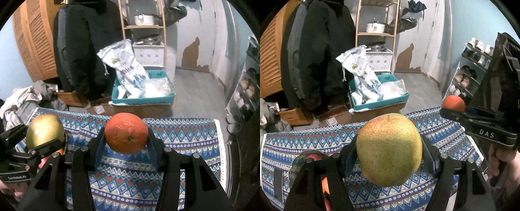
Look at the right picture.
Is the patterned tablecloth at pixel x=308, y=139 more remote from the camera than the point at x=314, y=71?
no
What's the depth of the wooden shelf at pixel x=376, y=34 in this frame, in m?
It's 0.568 m away.
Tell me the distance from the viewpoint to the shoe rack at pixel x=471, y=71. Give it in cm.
81.6 cm from the camera.
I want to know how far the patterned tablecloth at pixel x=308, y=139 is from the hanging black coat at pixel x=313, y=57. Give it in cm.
The distance is about 38.2 cm.
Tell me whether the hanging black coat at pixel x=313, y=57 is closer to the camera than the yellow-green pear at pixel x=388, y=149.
no
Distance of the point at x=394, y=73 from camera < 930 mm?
no
